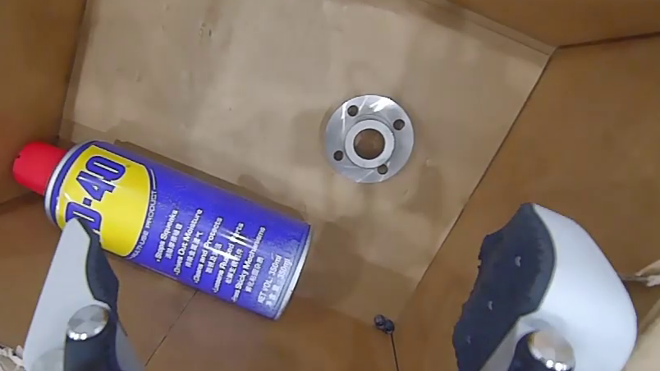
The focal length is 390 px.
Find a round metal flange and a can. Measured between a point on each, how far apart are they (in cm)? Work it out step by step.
Round metal flange: pixel (368, 139), depth ≈ 25.1 cm
Can: pixel (236, 250), depth ≈ 22.6 cm
Offset across the image ≈ 10.4 cm
Depth offset = 25.1 − 22.6 = 2.5 cm
Total distance = √(offset across the image² + depth offset²) = √(10.4² + 2.5²) = 10.7 cm
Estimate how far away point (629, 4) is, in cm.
13.6
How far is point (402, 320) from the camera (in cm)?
28.7
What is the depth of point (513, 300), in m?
0.083
